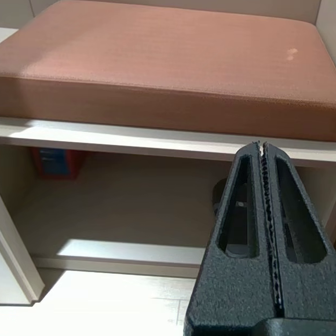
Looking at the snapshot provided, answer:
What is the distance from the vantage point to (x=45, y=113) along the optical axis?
26.83 inches

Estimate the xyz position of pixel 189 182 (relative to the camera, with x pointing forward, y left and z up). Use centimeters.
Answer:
(104.0, -6.7, -4.4)

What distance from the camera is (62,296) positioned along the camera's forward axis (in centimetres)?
87.4

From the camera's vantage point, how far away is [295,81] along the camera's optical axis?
61.6 centimetres

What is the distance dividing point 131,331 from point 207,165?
1.692 ft

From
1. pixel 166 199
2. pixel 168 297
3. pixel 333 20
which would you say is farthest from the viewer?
pixel 166 199

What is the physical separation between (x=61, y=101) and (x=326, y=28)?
624 millimetres

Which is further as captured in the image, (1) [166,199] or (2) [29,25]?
(1) [166,199]

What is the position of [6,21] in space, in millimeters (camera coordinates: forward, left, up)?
(1041, 437, 404)

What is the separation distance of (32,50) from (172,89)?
0.291m

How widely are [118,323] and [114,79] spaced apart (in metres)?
0.545

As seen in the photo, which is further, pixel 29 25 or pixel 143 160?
pixel 143 160

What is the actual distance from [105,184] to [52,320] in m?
0.380

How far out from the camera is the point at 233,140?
24.84 inches

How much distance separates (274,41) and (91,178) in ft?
2.105

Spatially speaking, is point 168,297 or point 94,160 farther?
point 94,160

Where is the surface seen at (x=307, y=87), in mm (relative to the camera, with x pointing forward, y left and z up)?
(599, -253, 146)

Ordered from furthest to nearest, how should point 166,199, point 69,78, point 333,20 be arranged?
1. point 166,199
2. point 333,20
3. point 69,78

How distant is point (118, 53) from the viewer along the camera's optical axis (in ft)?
2.294

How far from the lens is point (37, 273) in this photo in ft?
2.808

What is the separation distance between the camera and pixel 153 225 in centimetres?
93.6

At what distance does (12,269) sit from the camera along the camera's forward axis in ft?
2.524

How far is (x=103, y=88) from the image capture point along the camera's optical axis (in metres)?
0.628
